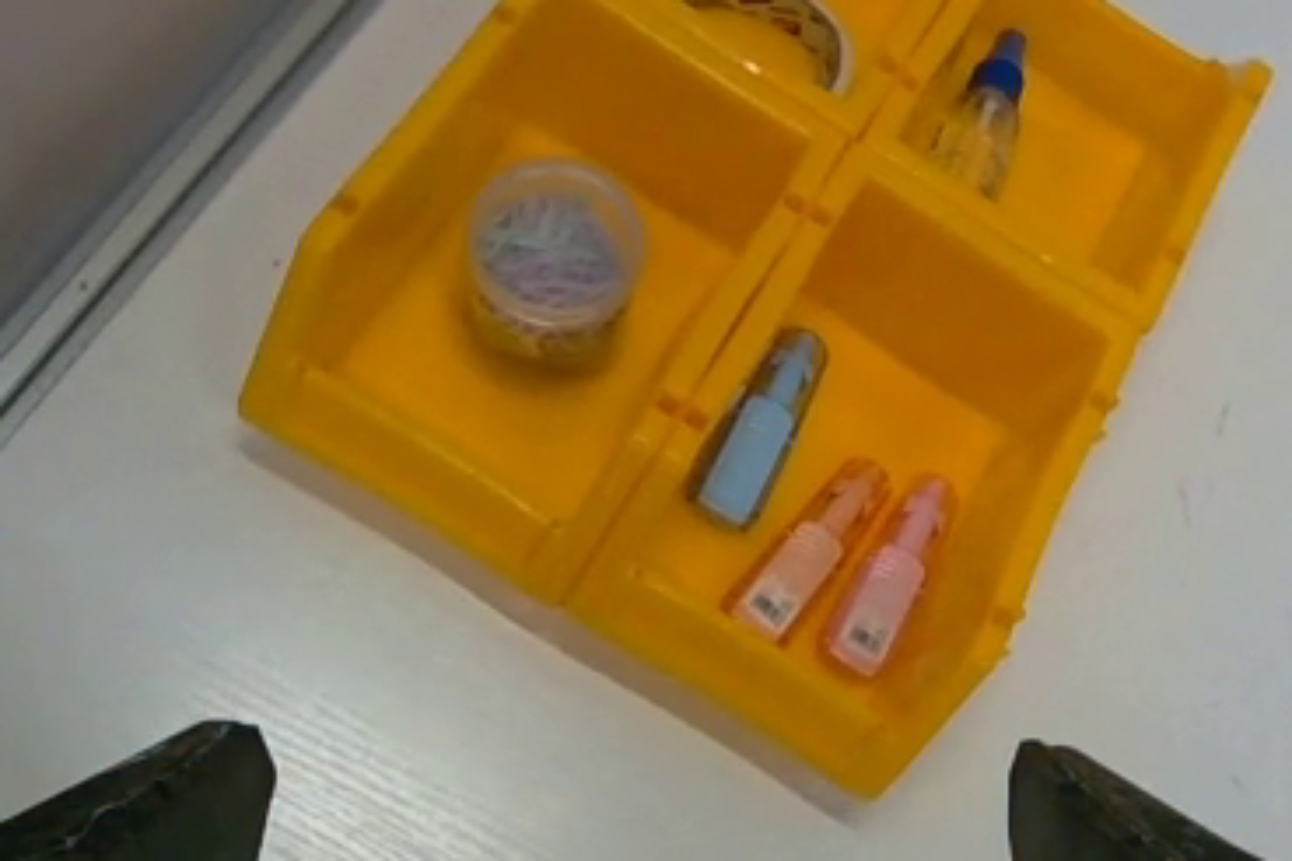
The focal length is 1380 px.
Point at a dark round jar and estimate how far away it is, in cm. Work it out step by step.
Position in the image: (551, 257)
Endpoints: (554, 159), (554, 365)
Apparent size = 365 - 159 = 206 px
Actual size ≈ 6.7 cm
Depth = focal length × actual size / apparent size = 1380 × 6.7 / 206 = 44.9 cm
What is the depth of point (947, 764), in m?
0.488
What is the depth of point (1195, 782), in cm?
51.2
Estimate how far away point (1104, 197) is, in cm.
57.7
